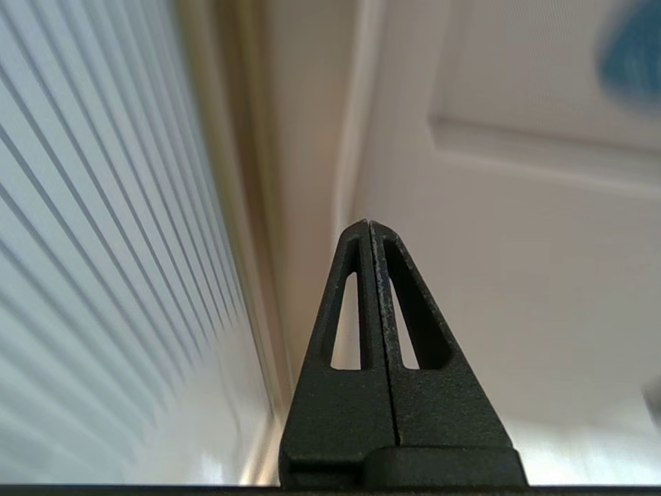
**Question:** Which is nearest the camera out of pixel (549, 430) and pixel (571, 143)?
[1] pixel (571, 143)
[2] pixel (549, 430)
**Answer:** 1

**Question:** Distance between pixel (595, 233) and pixel (549, 430) please
[1] 78.7 cm
[2] 48.7 cm
**Answer:** 2

**Question:** farther from camera: pixel (595, 233) or pixel (576, 399)?
[1] pixel (576, 399)
[2] pixel (595, 233)
**Answer:** 1

**Question:** Which of pixel (373, 197) or pixel (141, 458) is the shorter distance from the camera?
[1] pixel (141, 458)
[2] pixel (373, 197)
**Answer:** 1

**Question:** the depth at pixel (399, 167)?
[1] 72.7 cm
[2] 35.5 cm
**Answer:** 2

